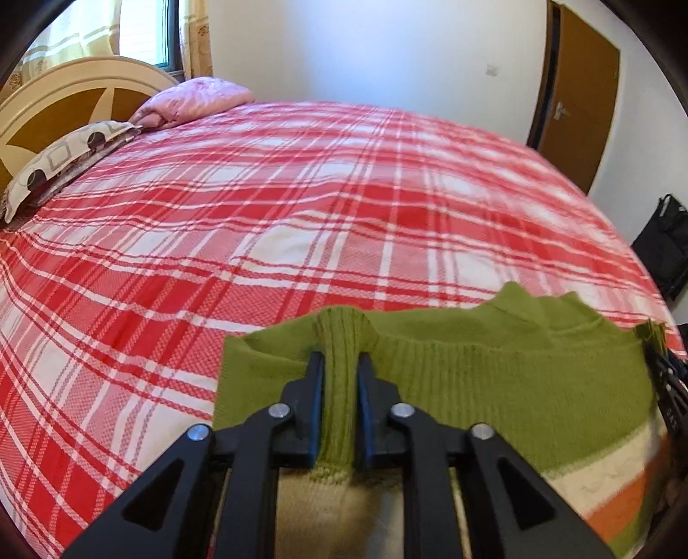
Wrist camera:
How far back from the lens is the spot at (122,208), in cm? 27.3 cm
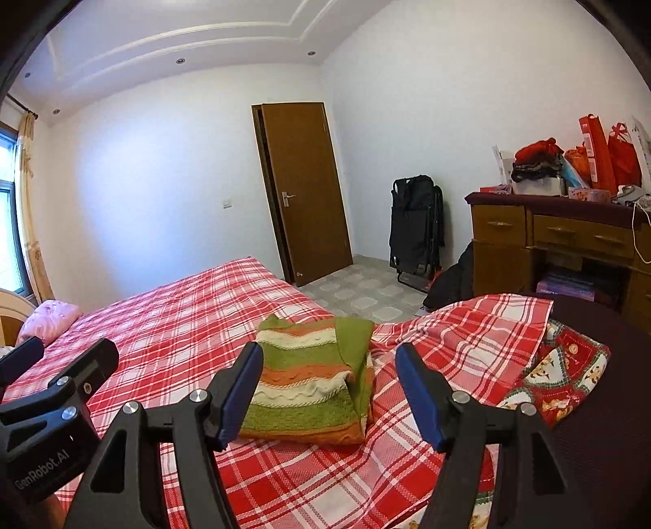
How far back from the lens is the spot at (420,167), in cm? 179.9 cm
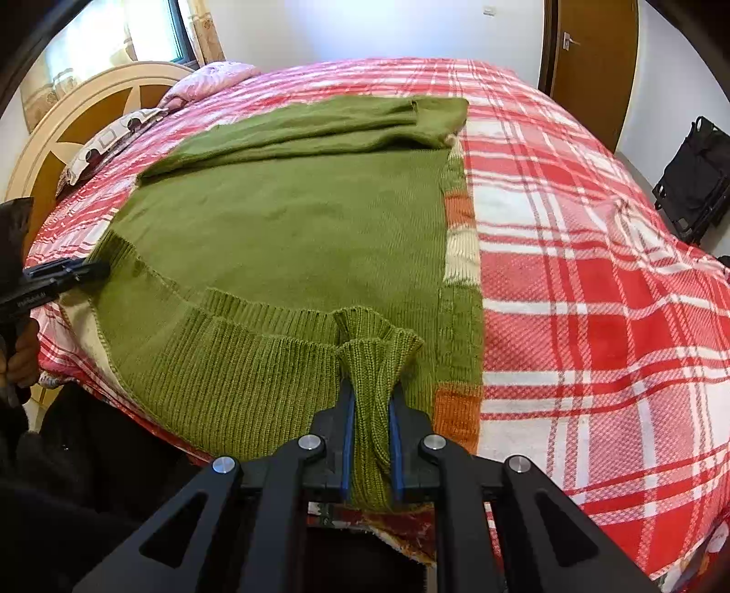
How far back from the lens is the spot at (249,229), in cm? 17.6 cm
